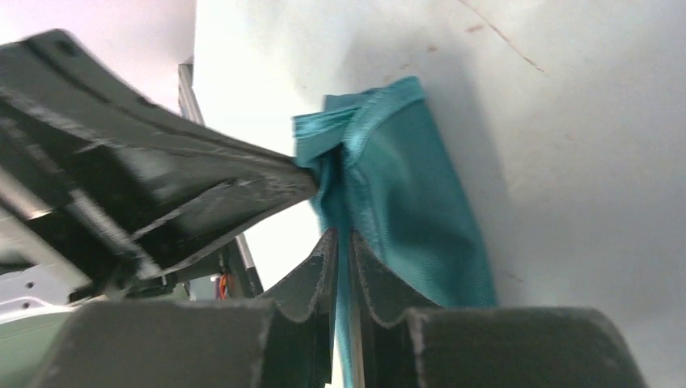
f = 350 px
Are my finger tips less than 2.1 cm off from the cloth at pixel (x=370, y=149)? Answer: Nope.
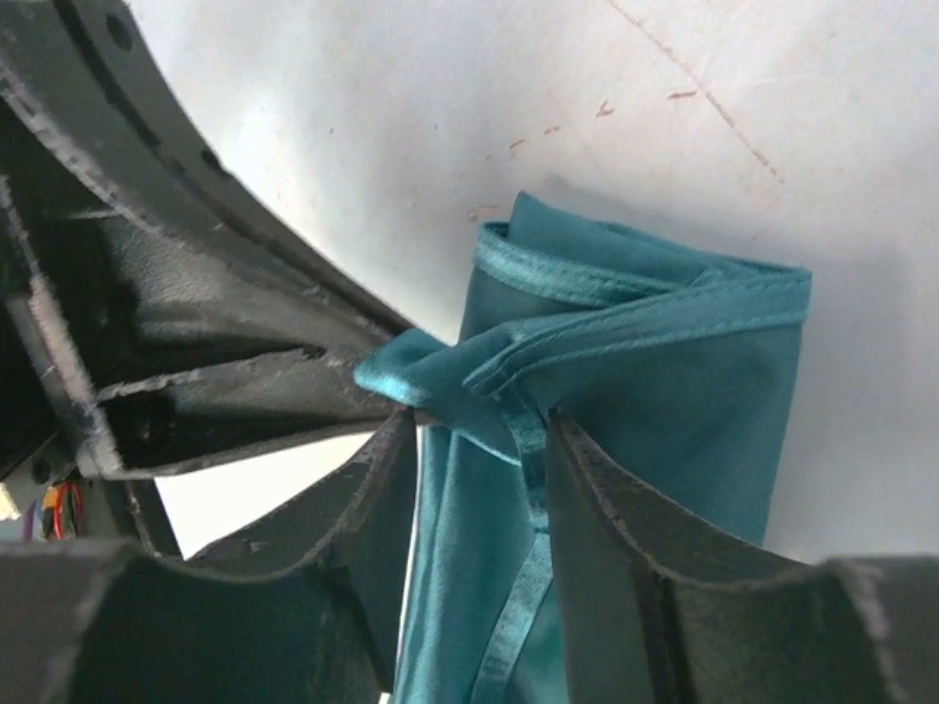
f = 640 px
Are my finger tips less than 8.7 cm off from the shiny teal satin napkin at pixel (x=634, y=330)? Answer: Yep.
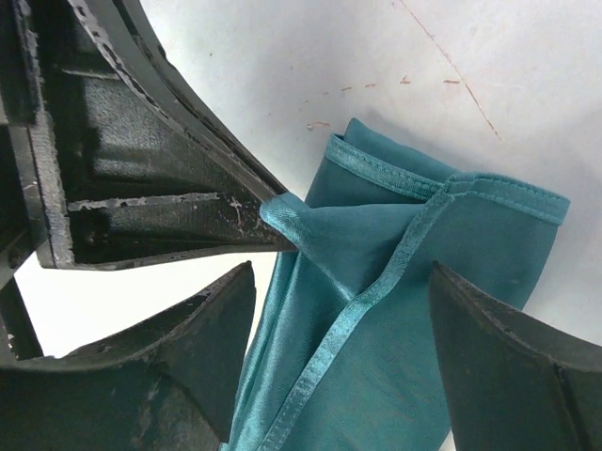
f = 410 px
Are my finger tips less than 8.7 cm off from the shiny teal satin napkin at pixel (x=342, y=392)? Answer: Yep.
